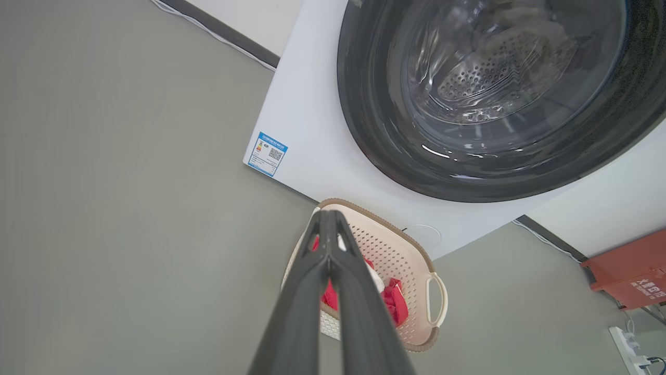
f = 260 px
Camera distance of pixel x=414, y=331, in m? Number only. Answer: 0.507
